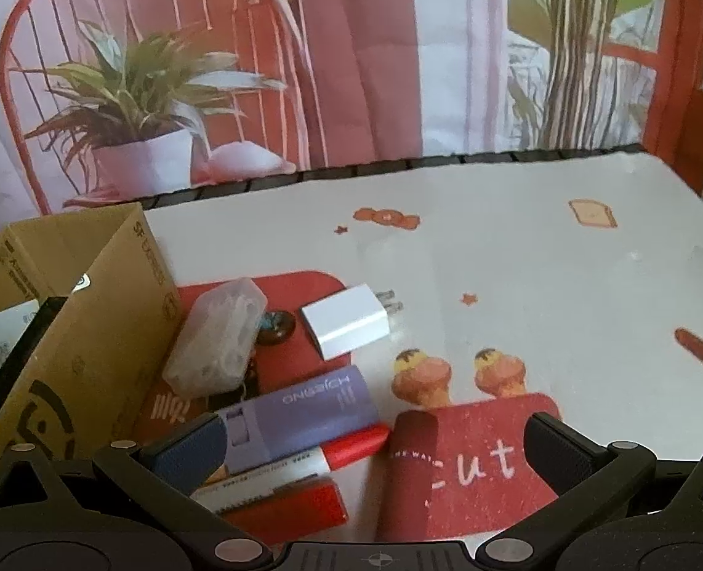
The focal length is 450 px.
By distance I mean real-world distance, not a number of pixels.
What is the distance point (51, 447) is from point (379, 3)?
1.474 feet

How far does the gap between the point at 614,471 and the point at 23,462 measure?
114 millimetres

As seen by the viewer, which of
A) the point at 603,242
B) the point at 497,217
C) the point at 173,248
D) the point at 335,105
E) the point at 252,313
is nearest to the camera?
the point at 252,313

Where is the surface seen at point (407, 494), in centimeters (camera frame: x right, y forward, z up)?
(2.6, 20.1, -9.9)

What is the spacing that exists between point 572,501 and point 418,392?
20.8 cm

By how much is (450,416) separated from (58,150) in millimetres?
568

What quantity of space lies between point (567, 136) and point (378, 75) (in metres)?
0.237

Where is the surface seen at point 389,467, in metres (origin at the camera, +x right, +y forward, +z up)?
(0.018, 0.217, -0.091)

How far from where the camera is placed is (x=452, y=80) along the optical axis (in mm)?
445

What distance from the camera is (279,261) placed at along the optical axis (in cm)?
38.7

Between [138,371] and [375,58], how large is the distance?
36.7 centimetres

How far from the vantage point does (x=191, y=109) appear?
1.552 feet

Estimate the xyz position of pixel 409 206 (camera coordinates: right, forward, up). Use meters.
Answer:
(0.054, 0.424, 0.074)

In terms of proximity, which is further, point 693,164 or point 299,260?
point 693,164

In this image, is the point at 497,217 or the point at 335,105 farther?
the point at 335,105

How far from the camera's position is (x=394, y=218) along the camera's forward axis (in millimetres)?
413

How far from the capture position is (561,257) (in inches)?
13.48

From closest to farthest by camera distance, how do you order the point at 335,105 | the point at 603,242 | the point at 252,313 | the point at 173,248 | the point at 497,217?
the point at 252,313
the point at 603,242
the point at 497,217
the point at 173,248
the point at 335,105

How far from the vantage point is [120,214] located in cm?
29.6

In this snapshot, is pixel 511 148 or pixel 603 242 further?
pixel 511 148

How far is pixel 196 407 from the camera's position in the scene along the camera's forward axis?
0.926ft

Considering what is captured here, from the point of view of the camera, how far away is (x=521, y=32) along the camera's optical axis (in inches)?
15.79

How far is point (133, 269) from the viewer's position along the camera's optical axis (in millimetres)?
281
